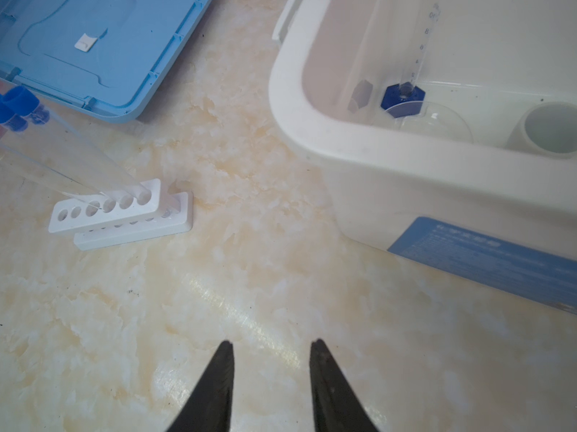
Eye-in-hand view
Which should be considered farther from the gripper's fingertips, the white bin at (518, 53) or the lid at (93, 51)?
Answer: lid
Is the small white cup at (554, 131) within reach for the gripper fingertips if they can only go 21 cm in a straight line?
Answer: no
